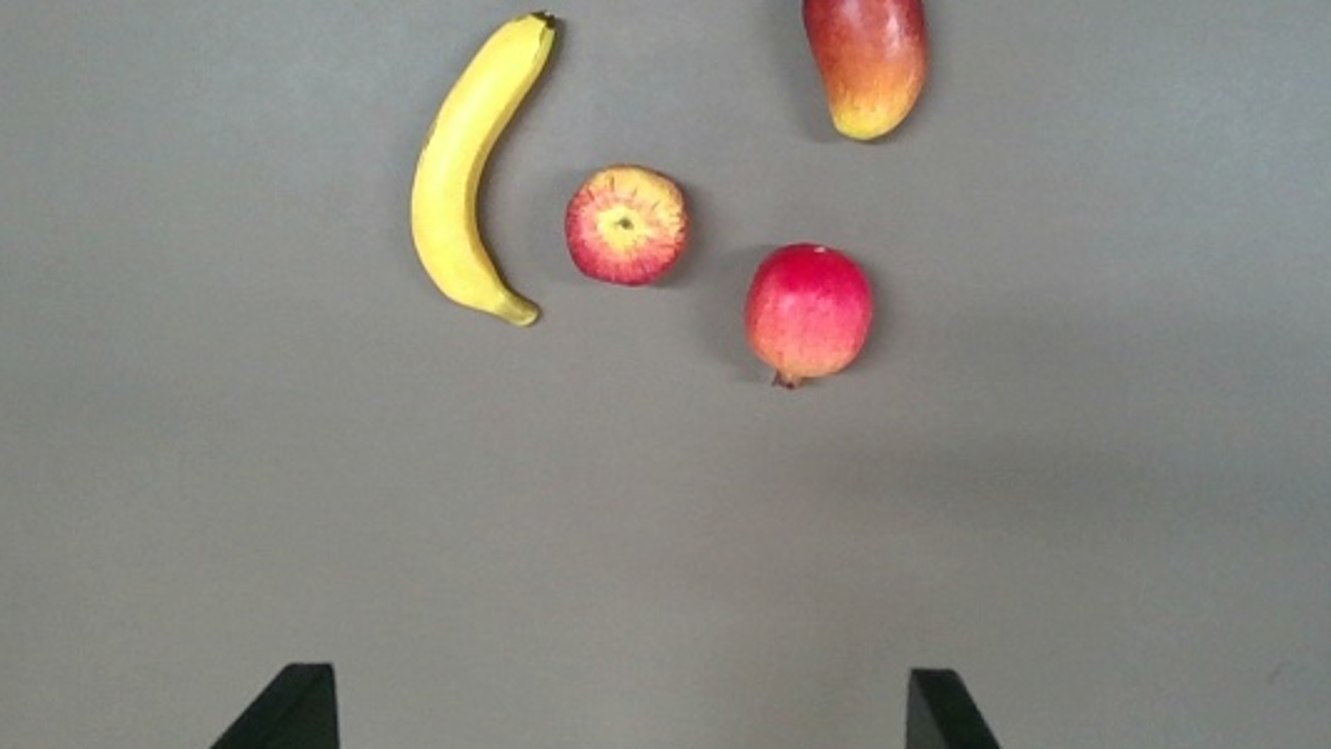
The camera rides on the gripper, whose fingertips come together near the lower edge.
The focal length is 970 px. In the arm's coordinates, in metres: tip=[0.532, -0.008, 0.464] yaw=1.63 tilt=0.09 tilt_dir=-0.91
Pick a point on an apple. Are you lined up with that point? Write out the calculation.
Apple: pixel (628, 225)
Where the gripper would land: (721, 346)
Error right in the picture ≈ -0.050 m
Error up in the picture ≈ 0.080 m
Picture right, in the arm's axes = (cos(yaw), sin(yaw)) = (cos(1.63), sin(1.63)) = (-0.059, 0.998)
Picture up, in the arm's axes = (-sin(yaw), cos(yaw)) = (-0.998, -0.059)
Move = error right × picture right + error up × picture up = -0.050 × (-0.059, 0.998) + 0.080 × (-0.998, -0.059) = (-0.077, -0.055) m
Target = tip + move = (0.532, -0.008) + (-0.077, -0.055) = (0.455, -0.063) m
Length of the move = √((-0.077)² + (-0.055)²) = 0.095 m
Lined up (within 0.02 m)? 0.095 ≥ 0.02, so no
